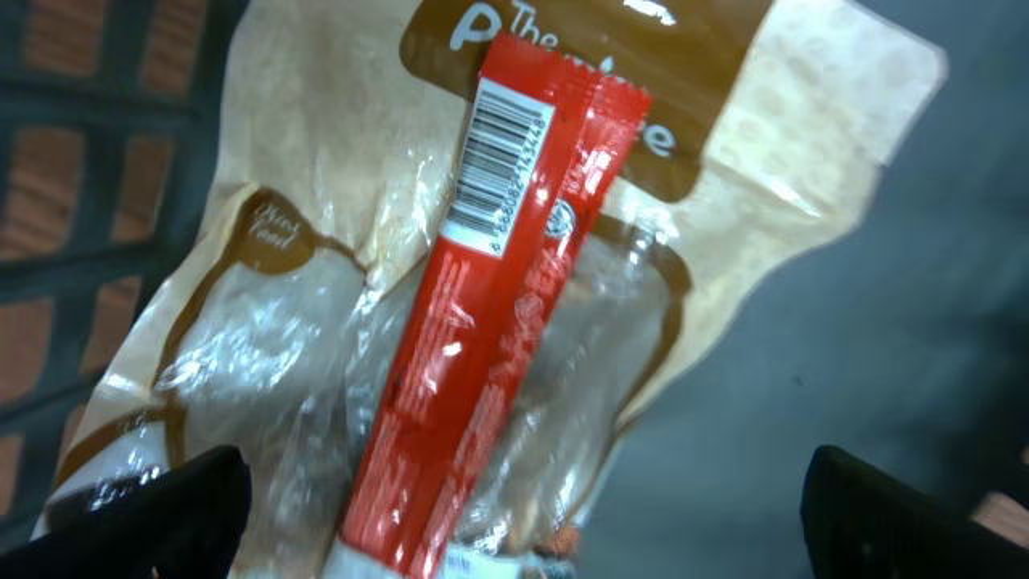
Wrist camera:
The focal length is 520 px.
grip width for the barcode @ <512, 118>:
16 mm
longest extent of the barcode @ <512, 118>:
35 mm
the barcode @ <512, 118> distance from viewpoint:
115 mm
